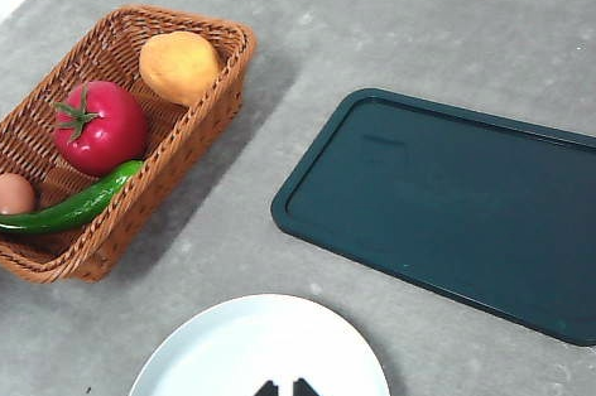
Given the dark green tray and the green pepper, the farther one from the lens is the green pepper.
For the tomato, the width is 0.083 m.
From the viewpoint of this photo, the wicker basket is 0.478 m away.
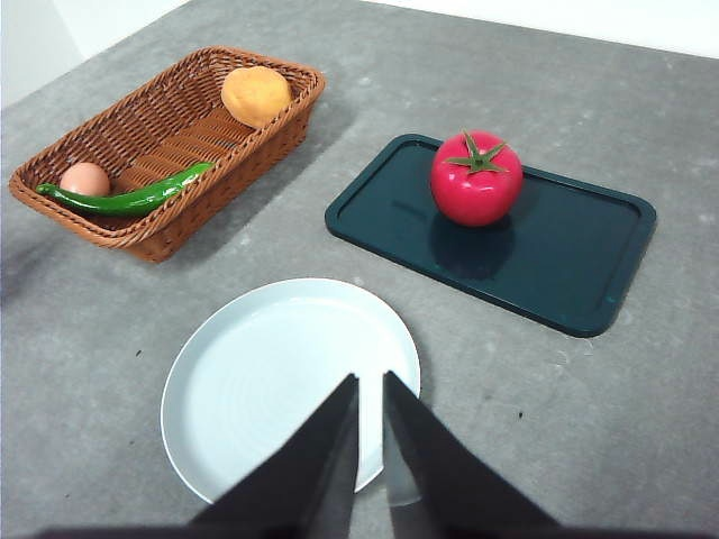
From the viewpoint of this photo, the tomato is 0.415 m away.
